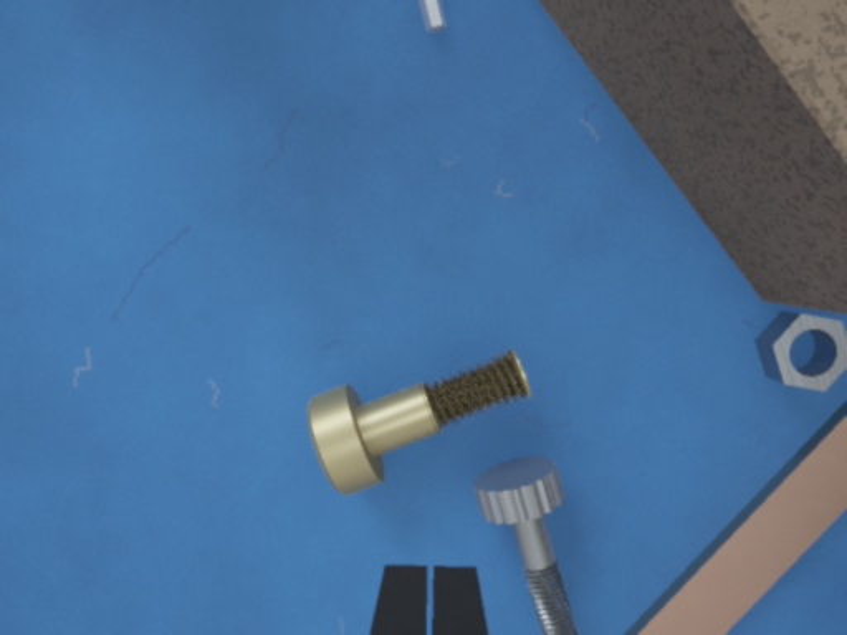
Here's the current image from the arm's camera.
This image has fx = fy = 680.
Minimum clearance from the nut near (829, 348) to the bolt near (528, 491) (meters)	0.05
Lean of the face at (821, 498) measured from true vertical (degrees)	90
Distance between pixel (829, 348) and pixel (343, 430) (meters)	0.11
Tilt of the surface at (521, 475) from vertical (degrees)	0
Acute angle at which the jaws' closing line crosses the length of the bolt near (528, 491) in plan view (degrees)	73
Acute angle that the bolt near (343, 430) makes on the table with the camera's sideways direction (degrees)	21
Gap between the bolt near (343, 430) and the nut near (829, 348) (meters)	0.06
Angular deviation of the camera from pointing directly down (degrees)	6
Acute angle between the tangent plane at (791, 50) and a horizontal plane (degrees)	0
